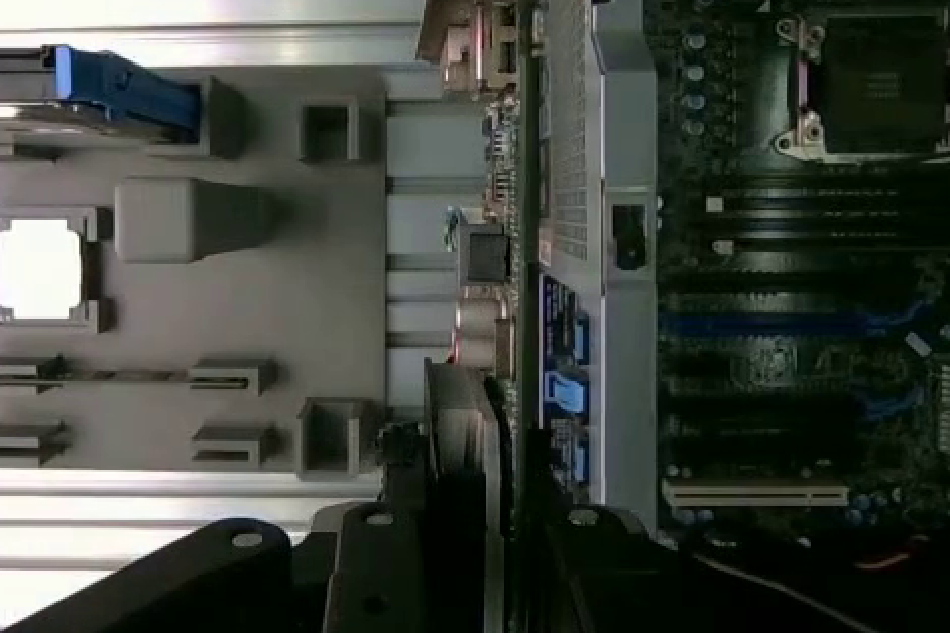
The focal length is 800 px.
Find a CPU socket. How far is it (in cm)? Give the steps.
Position in the image: (878, 89)
Endpoints: (875, 9), (875, 160)
Span in the image = 160 - 9 = 151 px
Real span ≈ 7.3 cm
Depth = focal length × real span / span in the image = 800 × 7.3 / 151 = 38.7 cm
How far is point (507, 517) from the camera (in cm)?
12.7
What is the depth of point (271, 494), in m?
0.41
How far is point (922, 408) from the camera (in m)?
0.39
